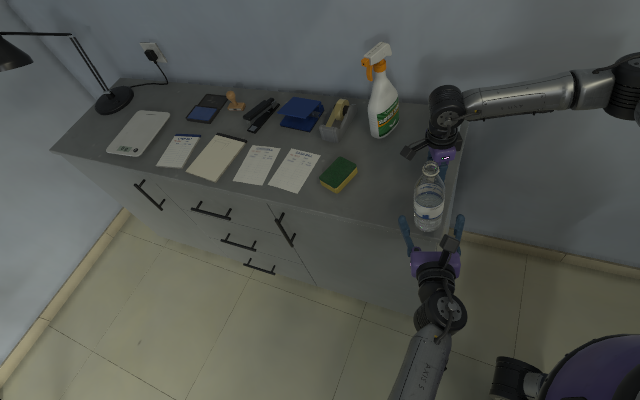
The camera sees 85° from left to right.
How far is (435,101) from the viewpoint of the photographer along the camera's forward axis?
69.9cm

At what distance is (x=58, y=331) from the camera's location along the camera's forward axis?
184.2 centimetres

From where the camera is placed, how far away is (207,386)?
1520mm

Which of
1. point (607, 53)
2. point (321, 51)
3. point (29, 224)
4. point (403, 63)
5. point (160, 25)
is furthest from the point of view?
point (29, 224)

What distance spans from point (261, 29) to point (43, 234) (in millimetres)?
1576

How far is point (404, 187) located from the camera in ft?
3.022

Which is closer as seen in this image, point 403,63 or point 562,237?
point 403,63

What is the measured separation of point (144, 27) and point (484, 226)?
1.566 meters

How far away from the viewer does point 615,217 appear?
1.187 metres

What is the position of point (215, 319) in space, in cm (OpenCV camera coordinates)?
(-50.5, 57.7, 168.8)

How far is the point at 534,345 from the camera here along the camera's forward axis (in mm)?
1345

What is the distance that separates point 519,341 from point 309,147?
43.95 inches

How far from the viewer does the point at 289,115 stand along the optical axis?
3.603 ft

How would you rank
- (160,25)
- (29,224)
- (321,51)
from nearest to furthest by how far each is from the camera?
1. (321,51)
2. (160,25)
3. (29,224)

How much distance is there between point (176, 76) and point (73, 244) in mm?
1180

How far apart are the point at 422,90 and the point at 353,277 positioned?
0.693 metres

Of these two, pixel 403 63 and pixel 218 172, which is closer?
pixel 403 63

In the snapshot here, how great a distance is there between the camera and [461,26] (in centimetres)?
86.1

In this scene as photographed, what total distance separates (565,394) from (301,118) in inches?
37.02

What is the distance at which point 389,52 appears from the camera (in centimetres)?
86.8

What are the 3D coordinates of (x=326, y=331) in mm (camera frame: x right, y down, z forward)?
(29, 580, 1543)

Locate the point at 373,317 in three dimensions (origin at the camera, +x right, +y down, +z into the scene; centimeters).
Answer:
(23.5, 51.5, 153.4)

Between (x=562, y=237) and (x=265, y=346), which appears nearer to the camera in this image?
(x=562, y=237)
